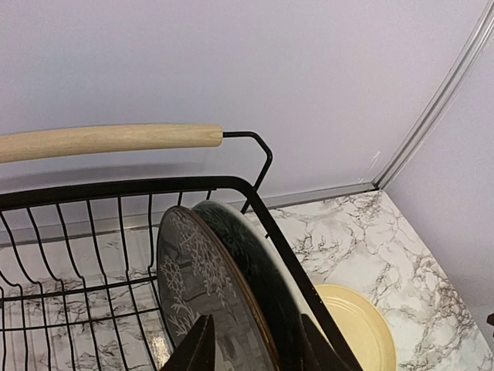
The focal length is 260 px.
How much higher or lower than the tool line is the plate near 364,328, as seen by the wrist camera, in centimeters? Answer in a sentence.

Seen from the wrist camera, the plate near 364,328 sits off the gripper axis vertically, at 22.9 cm down.

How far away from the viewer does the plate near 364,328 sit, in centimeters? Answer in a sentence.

Measured from the camera, the plate near 364,328 is 32.2 cm away.

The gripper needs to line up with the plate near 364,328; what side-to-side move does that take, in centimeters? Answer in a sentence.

Compared with the fingertips, the plate near 364,328 sits off to the side by 16.4 cm to the right.

